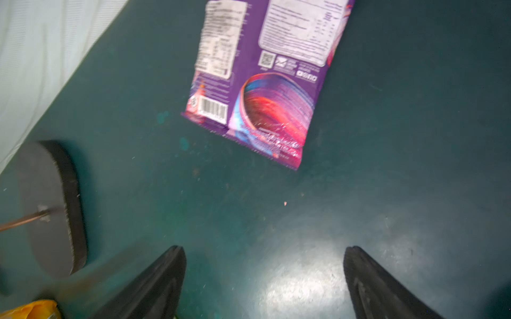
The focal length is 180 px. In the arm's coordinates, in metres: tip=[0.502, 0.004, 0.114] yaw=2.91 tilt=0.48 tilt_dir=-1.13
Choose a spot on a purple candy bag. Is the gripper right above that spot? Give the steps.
Purple candy bag: pixel (268, 44)
Where the gripper would land: (291, 199)
Gap right in the picture ≈ -0.018 m
Gap up in the picture ≈ 0.133 m
Picture right, in the arm's axes = (cos(yaw), sin(yaw)) = (cos(2.91), sin(2.91)) = (-0.973, 0.230)
Picture up, in the arm's axes = (-sin(yaw), cos(yaw)) = (-0.230, -0.973)
Move = gap right × picture right + gap up × picture up = -0.018 × (-0.973, 0.230) + 0.133 × (-0.230, -0.973) = (-0.013, -0.134) m
New position = tip + move = (0.502, 0.004) + (-0.013, -0.134) = (0.489, -0.130) m
Length of the move = √((-0.013)² + (-0.134)²) = 0.135 m
Lined up (within 0.02 m)? 0.135 ≥ 0.02, so no
